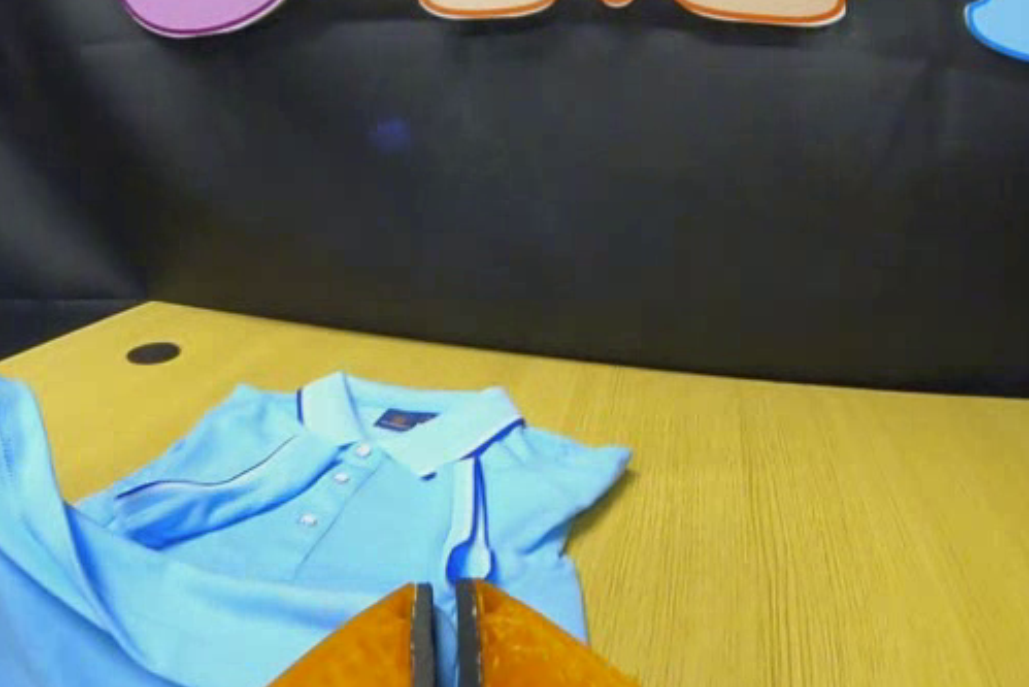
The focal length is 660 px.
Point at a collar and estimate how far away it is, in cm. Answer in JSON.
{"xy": [475, 413], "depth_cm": 49.2}
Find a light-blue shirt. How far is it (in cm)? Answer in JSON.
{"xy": [411, 481], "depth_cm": 39.9}
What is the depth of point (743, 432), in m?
0.449
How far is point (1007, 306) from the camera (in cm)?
45.3
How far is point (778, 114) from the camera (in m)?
0.476
